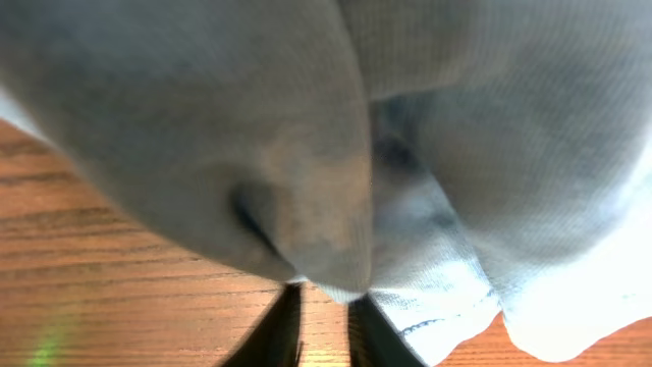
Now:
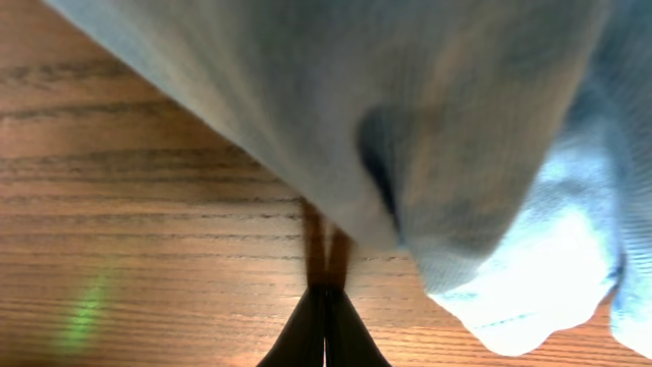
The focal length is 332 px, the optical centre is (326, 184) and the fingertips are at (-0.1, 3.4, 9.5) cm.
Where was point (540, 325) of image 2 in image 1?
[455, 329]
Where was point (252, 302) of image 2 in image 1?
[196, 337]
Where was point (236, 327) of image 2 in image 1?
[185, 362]
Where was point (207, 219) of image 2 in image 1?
[141, 265]
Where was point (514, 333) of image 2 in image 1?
[438, 336]
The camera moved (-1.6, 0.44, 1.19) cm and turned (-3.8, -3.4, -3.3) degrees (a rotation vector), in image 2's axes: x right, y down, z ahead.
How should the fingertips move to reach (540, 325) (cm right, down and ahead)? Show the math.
Match in image 1: (455, 329)
Lens distortion: small
Corrected for the turn = (455, 329) rotated by (3.8, 3.4, 3.3) degrees = (466, 314)
Parallax in x = 466 - 540 = -74 px
Pixels from centre = 466 - 326 = 140 px
Depth = (focal length · move right - pixels from centre · move ahead) / parallax = (332 · (-1.6) - 140 · 1.19) / (-74) = (-531.2 - 166.6) / (-74) = -697.8 / (-74) = 9.4 cm
Right of the camera ≈ 6.2 cm
Down from the camera ≈ 4.1 cm
Offset = (right, down, depth) - fingertips = (6.2, 4.1, 9.4) - (-0.1, 3.4, 9.5) = (6.3, 0.7, -0.1) cm
Between the fingers? no
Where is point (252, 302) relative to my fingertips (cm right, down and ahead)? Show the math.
Match in image 1: (196, 337)
Lens distortion: small
Corrected for the turn = (196, 337) rotated by (3.8, 3.4, 3.3) degrees = (214, 301)
Parallax in x = 214 - 252 = -38 px
Pixels from centre = 214 - 326 = -112 px
Depth = (focal length · move right - pixels from centre · move ahead) / parallax = (332 · (-1.6) - (-112) · 1.19) / (-38) = (-531.2 - (-133.28)) / (-38) = -397.92 / (-38) = 10.5 cm
Right of the camera = (x - centre x) · depth / focal length = (252 - 326) · 10.5 / 332 = -2.3 cm
Down from the camera = (y - centre y) · depth / focal length = (302 - 184) · 10.5 / 332 = 3.7 cm
Offset = (right, down, depth) - fingertips = (-2.3, 3.7, 10.5) - (-0.1, 3.4, 9.5) = (-2.2, 0.3, 1.0) cm
Between the fingers? maybe
